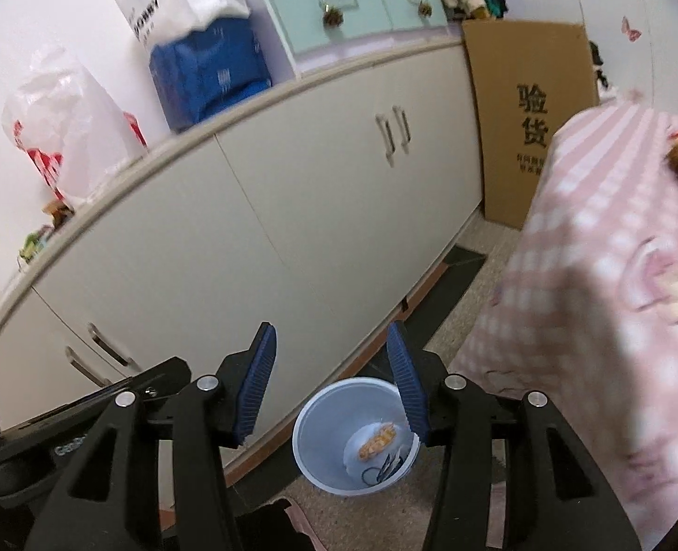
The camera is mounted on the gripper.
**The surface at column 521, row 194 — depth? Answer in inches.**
36.2 in

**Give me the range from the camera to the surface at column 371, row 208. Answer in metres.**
0.660 m

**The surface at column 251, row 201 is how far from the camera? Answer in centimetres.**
45.5 cm

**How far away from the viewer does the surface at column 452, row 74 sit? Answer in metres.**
0.689 m

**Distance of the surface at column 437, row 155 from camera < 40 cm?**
No

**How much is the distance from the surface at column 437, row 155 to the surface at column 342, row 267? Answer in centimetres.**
45.3 cm

